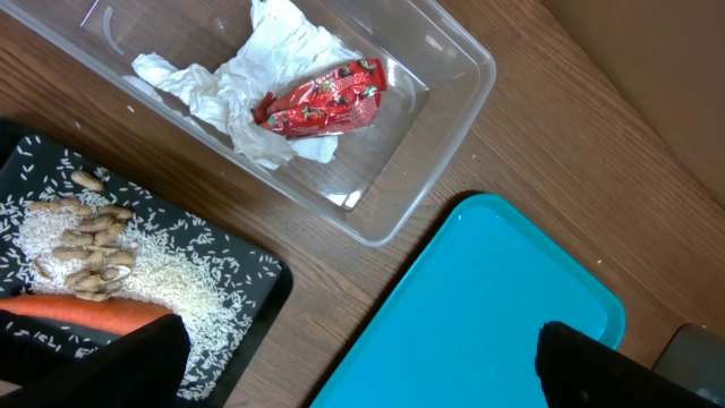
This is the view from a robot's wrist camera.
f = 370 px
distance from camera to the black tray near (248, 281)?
14.3 inches

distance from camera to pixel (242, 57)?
12.4 inches

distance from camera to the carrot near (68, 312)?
12.3 inches

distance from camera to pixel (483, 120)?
16.1 inches

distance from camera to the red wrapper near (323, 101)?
12.0 inches

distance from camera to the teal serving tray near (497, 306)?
17.3 inches

